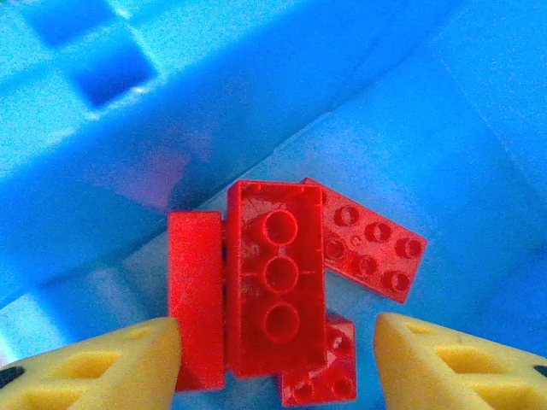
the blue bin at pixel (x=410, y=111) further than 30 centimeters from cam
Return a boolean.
false
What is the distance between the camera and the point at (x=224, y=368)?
11.8 centimeters
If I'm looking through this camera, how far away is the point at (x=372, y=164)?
17.1 centimeters
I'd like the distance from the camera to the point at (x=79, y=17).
4.9 centimeters
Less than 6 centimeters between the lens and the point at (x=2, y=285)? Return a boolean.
false
